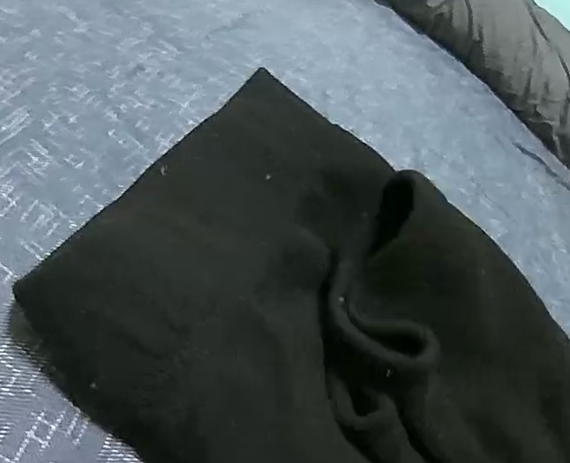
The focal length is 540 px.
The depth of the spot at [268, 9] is five hundred fourteen millimetres.
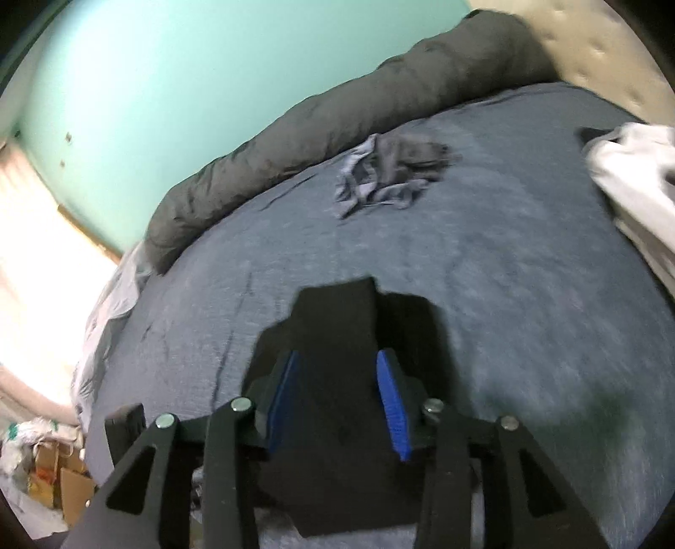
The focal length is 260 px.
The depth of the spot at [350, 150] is six hundred seventy-seven millimetres.
